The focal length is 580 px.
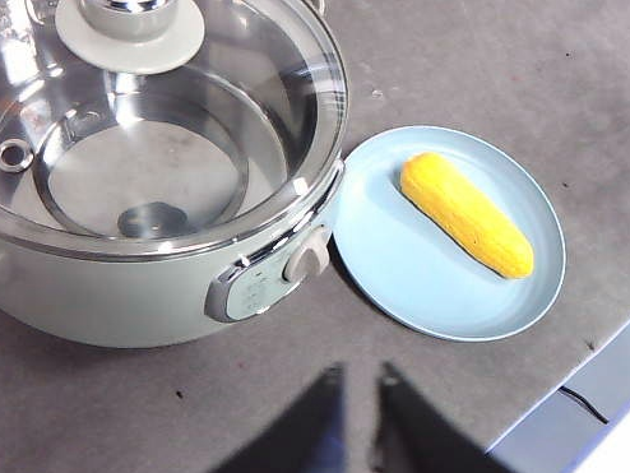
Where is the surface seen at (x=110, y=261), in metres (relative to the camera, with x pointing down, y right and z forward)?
(0.012, -0.094, 0.275)

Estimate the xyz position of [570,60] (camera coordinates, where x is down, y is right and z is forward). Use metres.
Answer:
(-0.191, 0.277, 0.622)

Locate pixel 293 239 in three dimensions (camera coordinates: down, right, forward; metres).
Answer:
(0.001, -0.011, 0.313)

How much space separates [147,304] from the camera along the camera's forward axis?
30.8cm

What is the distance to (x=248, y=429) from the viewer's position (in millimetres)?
377

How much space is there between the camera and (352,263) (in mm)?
440

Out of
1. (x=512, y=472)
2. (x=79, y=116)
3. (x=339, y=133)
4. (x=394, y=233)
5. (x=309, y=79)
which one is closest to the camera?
(x=512, y=472)

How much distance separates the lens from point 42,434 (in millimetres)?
358

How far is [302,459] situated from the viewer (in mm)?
86

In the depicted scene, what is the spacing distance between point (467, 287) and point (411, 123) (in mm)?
173

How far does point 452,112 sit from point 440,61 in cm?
6.6

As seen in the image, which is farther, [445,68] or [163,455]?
[445,68]

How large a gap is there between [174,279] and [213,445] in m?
0.137

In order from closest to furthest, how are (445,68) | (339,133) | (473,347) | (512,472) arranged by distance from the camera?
1. (512,472)
2. (339,133)
3. (473,347)
4. (445,68)

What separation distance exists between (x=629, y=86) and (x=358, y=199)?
36.3 centimetres

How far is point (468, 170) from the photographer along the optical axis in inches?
19.85

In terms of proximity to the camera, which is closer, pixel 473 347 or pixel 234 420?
pixel 234 420

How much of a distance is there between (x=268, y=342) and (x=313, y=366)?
36mm

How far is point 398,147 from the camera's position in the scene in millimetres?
499

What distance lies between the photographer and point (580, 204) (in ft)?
1.710

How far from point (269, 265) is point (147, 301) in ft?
0.212

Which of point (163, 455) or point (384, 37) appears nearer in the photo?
point (163, 455)

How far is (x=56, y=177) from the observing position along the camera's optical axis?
0.403 meters
